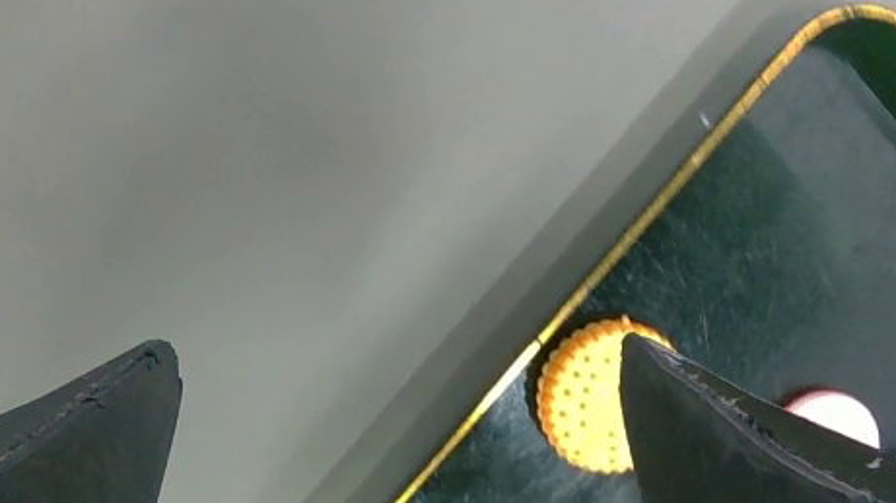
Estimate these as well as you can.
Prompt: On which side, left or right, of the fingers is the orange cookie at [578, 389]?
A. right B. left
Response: A.

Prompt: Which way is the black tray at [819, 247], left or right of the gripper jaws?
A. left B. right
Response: B.

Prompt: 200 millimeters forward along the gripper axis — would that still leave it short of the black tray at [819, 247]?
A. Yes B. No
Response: B.

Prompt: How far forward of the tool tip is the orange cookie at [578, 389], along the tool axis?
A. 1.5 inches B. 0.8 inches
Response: A.

